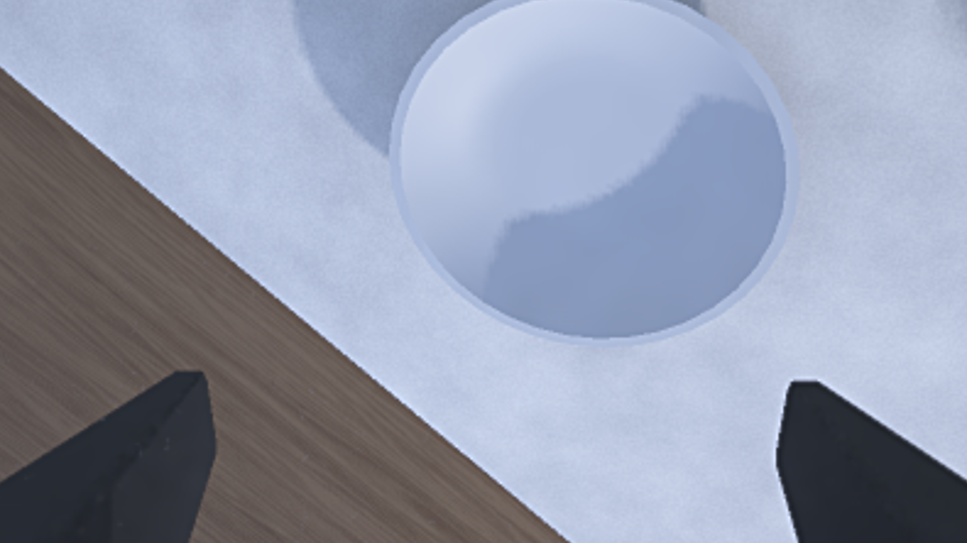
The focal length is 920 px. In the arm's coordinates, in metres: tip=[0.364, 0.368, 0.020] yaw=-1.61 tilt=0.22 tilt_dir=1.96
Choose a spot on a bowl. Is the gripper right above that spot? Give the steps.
Bowl: at (593, 165)
Where the gripper would land: (592, 100)
Error right in the picture ≈ 0.002 m
Error up in the picture ≈ -0.018 m
Picture right, in the arm's axes = (cos(yaw), sin(yaw)) = (cos(-1.61), sin(-1.61)) = (-0.039, -0.999)
Picture up, in the arm's axes = (-sin(yaw), cos(yaw)) = (0.999, -0.039)
Move = error right × picture right + error up × picture up = 0.002 × (-0.039, -0.999) + (-0.018) × (0.999, -0.039) = (-0.018, -0.001) m
Goal = tip + move = (0.364, 0.368) + (-0.018, -0.001) = (0.346, 0.367) m
Distance to move = √((-0.018)² + (-0.001)²) = 0.018 m
Lined up (within 0.02 m)? 0.018 < 0.02, so yes
